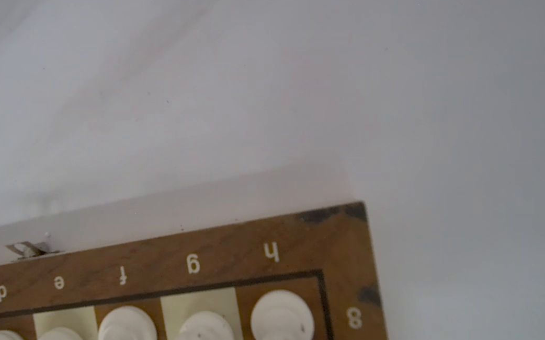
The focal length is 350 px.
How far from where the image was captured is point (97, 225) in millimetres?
125

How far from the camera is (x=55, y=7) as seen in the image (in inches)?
5.14

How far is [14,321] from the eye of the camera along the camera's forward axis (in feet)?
0.359

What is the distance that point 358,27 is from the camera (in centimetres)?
12.6

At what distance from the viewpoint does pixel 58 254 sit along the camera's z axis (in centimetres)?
11.8

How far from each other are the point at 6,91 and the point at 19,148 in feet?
0.075

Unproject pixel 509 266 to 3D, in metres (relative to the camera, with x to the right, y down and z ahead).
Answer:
(0.070, 0.028, 0.121)

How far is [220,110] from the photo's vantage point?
0.414 ft

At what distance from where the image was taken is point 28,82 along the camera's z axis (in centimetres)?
13.0

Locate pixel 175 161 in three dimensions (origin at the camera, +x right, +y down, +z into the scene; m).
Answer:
(-0.036, -0.003, 0.126)

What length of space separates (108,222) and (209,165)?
0.045m

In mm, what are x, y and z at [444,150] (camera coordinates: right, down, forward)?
(51, -5, 123)

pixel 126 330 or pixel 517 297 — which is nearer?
pixel 126 330

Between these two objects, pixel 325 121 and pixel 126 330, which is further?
pixel 325 121

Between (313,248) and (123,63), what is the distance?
0.093 m

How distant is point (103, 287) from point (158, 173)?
0.043m

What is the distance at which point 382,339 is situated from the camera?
106mm

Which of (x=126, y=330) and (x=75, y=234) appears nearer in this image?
(x=126, y=330)

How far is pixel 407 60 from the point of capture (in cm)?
12.5

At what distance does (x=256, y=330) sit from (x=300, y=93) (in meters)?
0.074
